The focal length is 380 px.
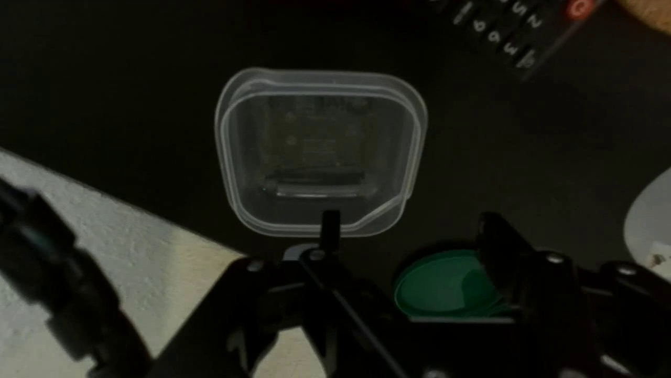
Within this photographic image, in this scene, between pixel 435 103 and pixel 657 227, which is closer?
pixel 435 103

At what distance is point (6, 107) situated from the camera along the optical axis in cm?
18.2

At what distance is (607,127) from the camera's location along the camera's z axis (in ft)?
0.653

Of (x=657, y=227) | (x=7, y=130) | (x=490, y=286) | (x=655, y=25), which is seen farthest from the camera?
(x=490, y=286)

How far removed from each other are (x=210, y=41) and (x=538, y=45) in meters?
0.136

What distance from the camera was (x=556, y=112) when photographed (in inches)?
7.56

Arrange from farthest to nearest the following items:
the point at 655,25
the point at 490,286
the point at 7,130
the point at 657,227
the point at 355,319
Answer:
the point at 490,286 → the point at 657,227 → the point at 7,130 → the point at 655,25 → the point at 355,319

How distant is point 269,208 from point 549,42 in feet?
0.489

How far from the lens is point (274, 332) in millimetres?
116

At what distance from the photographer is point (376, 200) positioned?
207mm

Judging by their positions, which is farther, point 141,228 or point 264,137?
point 141,228

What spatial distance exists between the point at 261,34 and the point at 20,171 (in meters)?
0.156

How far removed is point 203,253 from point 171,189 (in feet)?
0.186

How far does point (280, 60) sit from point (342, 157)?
59 millimetres

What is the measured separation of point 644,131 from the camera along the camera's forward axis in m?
0.201

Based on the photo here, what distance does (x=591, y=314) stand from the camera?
9.1cm

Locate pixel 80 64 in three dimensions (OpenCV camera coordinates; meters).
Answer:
(-0.114, -0.056, 0.170)

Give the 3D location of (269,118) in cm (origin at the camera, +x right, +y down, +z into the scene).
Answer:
(-3.4, -3.5, 18.8)

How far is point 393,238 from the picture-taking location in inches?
9.94

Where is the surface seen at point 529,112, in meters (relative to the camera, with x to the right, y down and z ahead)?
(0.095, -0.039, 0.192)

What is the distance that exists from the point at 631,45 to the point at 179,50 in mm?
199

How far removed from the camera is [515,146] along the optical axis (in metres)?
0.206
